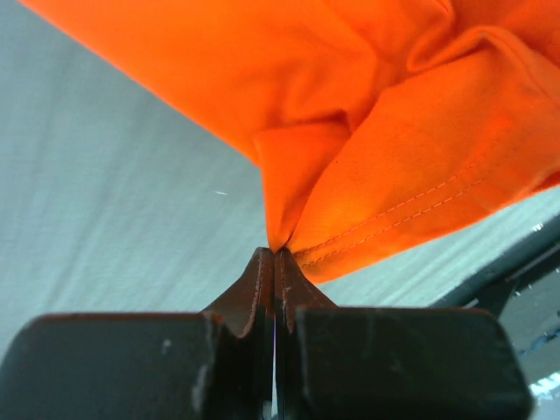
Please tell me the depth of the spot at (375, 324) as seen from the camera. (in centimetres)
3.3 centimetres.

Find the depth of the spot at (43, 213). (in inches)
8.4 inches.

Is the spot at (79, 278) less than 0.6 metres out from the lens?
Yes.

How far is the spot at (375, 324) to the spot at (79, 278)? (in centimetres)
26.2 centimetres.

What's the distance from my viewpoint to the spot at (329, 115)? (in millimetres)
167 millimetres.

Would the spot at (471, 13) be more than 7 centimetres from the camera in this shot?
Yes.

